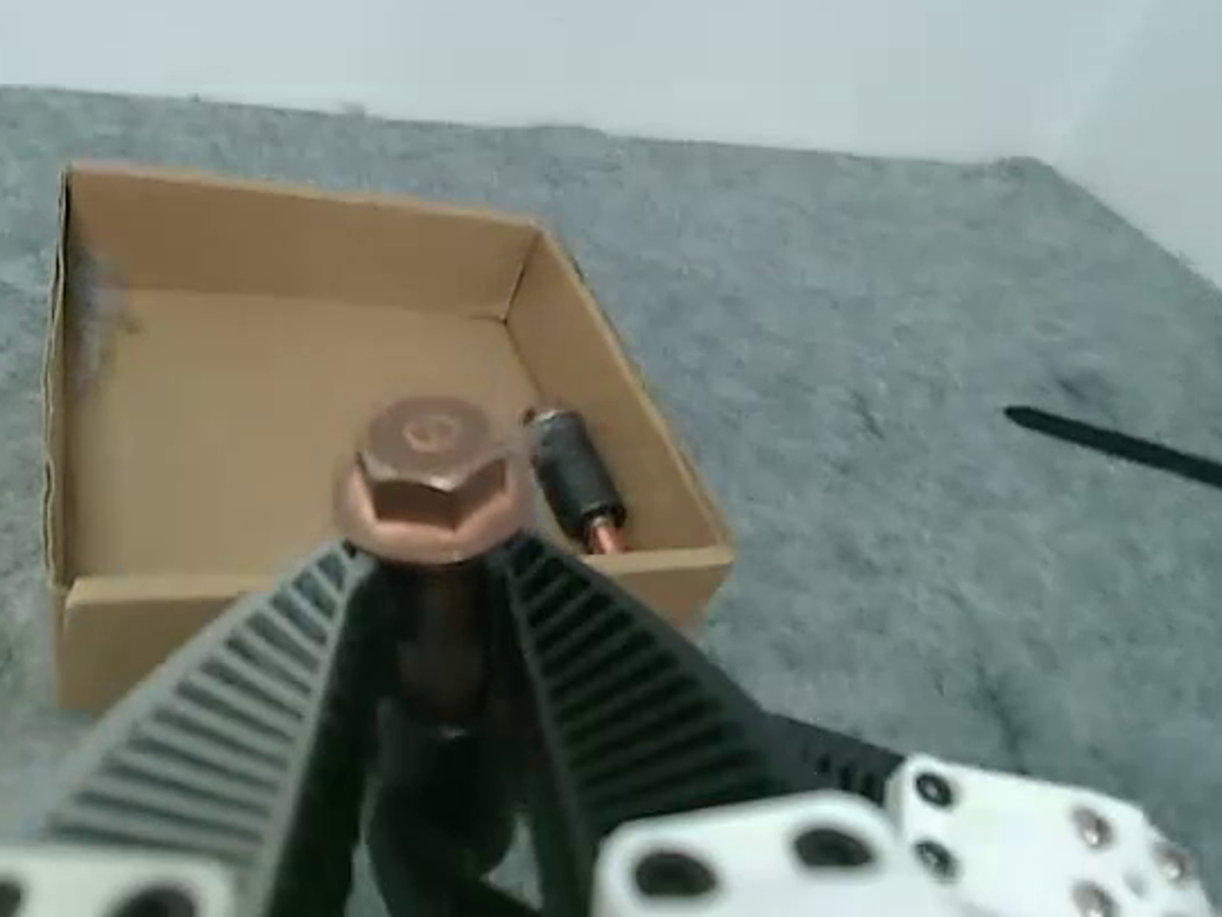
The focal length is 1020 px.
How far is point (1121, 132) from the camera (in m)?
0.72
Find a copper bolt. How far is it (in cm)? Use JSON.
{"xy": [433, 478], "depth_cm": 10.9}
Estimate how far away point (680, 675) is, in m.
0.09
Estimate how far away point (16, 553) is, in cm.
21.8
